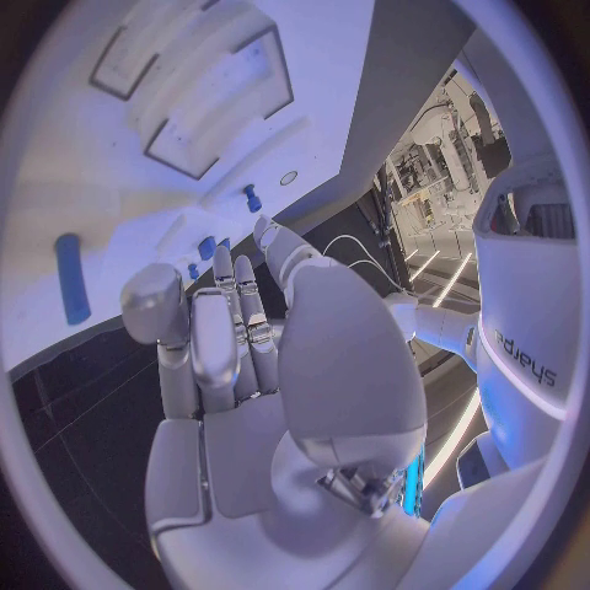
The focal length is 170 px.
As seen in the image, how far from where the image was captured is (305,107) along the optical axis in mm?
92

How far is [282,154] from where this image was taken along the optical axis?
0.431ft

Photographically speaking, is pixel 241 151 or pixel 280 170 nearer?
pixel 241 151

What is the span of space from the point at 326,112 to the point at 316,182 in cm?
13.9

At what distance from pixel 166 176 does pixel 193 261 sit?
0.160 meters

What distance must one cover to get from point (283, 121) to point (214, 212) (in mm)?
100

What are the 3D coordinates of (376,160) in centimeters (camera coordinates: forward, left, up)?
(27.8, -18.4, 22.6)

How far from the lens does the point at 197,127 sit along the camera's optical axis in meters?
0.053

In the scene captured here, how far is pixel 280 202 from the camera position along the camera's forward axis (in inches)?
9.32

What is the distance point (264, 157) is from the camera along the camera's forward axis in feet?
0.402

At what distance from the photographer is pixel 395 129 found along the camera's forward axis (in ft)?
0.584

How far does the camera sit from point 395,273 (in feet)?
2.078

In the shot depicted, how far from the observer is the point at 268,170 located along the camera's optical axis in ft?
0.469

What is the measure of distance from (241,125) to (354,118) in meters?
0.132

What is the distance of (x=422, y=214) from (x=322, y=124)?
4.086m

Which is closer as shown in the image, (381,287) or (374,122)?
(374,122)

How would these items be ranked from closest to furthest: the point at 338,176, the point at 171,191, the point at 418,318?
the point at 171,191
the point at 338,176
the point at 418,318

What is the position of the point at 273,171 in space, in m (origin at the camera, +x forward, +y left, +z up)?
(0.149, 0.016, 0.099)

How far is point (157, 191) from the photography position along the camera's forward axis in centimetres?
8.6

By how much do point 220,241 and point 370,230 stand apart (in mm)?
654

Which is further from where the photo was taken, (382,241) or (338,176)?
(382,241)

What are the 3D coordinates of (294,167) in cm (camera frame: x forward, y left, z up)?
(16.6, -0.6, 11.3)

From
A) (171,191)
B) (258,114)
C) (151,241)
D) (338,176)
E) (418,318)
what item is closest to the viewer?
(258,114)
